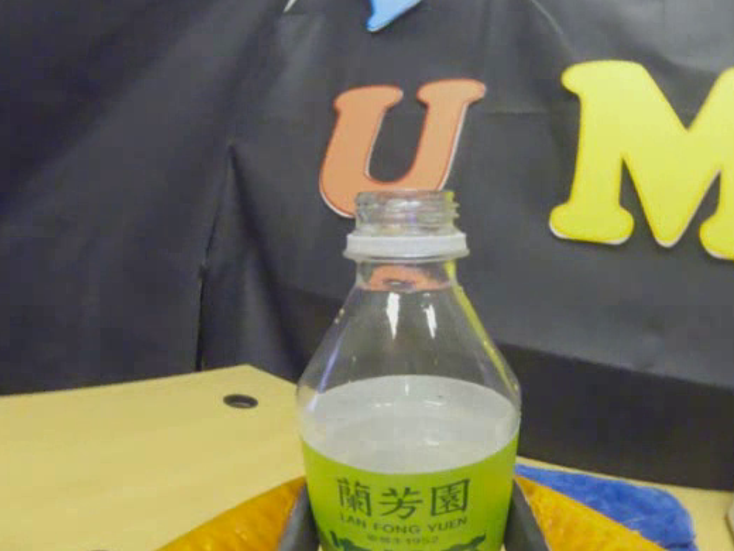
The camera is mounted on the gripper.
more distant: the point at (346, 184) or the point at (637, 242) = the point at (346, 184)
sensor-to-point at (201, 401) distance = 69 cm
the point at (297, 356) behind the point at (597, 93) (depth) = 30 cm
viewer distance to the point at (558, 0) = 61 cm
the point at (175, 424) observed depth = 59 cm
